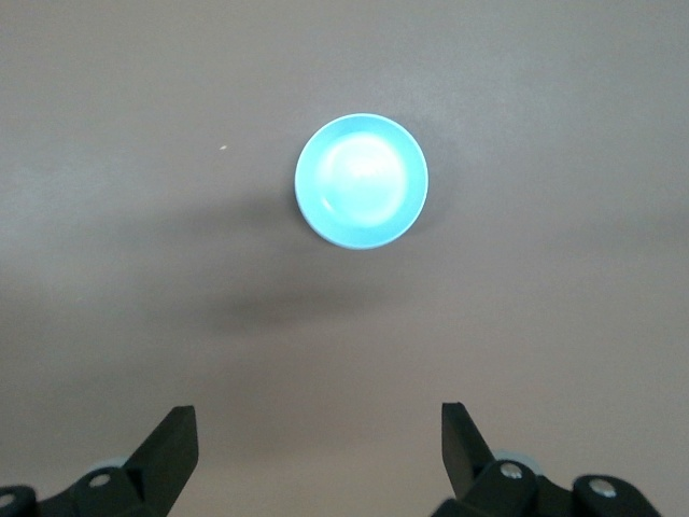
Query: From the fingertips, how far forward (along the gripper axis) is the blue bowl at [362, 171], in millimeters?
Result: approx. 271 mm
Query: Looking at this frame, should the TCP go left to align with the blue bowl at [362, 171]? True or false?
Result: false
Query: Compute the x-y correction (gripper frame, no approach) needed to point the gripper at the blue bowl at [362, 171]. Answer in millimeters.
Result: 28 mm right, 118 mm up
